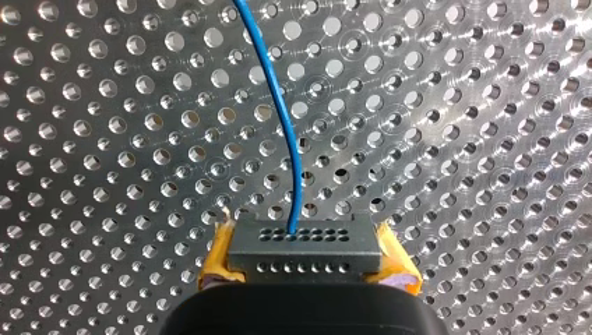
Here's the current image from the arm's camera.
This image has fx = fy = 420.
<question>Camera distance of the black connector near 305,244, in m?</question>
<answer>About 0.116 m from the camera.</answer>
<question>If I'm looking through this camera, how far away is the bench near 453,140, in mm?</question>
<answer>230 mm.</answer>
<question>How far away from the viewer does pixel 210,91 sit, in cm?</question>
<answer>I'd estimate 22.3 cm.</answer>
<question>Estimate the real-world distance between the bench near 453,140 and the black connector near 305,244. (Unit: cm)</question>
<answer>I get 14.7 cm.</answer>
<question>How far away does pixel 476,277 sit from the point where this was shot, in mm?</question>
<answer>Depth: 263 mm.</answer>
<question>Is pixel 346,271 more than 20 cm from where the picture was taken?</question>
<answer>No.</answer>
